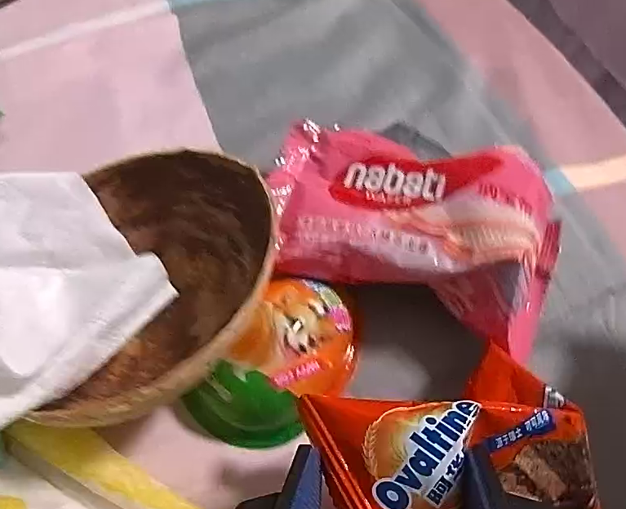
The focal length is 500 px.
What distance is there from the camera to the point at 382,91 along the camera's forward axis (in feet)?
0.823

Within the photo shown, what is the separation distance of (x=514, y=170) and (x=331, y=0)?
0.191 m

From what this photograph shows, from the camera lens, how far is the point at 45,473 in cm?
12.8

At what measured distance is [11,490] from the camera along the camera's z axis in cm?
12.0

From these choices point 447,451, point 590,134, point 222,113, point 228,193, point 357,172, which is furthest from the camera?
point 590,134

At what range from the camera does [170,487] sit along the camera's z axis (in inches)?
5.46

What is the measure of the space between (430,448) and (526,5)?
750mm

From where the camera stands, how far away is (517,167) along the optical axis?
0.175 metres

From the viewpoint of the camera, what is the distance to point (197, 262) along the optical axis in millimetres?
169

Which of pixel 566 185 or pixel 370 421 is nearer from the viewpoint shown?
pixel 370 421

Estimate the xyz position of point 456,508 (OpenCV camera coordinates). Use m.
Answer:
(0.031, 0.055, 0.096)

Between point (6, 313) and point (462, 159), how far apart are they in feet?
0.522

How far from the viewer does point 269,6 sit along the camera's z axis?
284mm

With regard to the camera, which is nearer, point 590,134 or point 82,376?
point 82,376

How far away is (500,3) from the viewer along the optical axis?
346 millimetres

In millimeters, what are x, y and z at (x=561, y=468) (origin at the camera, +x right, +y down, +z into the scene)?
(62, 52, 105)

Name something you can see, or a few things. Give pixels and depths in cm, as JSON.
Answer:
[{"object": "bowl", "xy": [190, 296], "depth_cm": 16.2}, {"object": "orange Ovaltine wrapper", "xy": [442, 466], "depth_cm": 10.0}, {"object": "table", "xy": [321, 35], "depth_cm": 27.2}, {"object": "pink wafer pack", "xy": [426, 214], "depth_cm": 16.6}, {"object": "small orange tub", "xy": [304, 336], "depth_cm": 14.9}]
